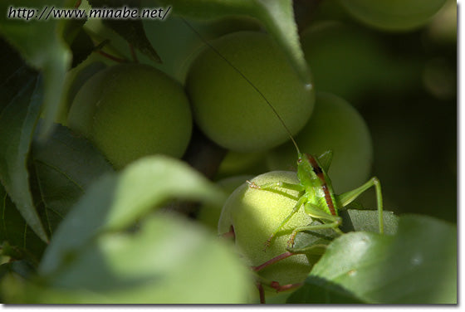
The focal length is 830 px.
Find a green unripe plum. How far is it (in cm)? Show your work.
Pixel: (244, 101)
Edge pixels: (199, 55), (297, 131)
Span in pixels = √((297 - 199)² + (131 - 55)²) = 124 px
Real span ≈ 3.8 cm
Distance = focal length × real span / span in pixels = 830 × 3.8 / 124 = 25.4 cm
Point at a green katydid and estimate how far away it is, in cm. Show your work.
Pixel: (310, 180)
Edge pixels: (185, 21), (379, 231)
Span in pixels = √((379 - 185)² + (231 - 21)²) = 286 px
Real span ≈ 8.4 cm
Distance = focal length × real span / span in pixels = 830 × 8.4 / 286 = 24.4 cm
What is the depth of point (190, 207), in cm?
25.3
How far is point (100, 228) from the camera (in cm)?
15.7
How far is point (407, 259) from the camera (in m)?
0.192
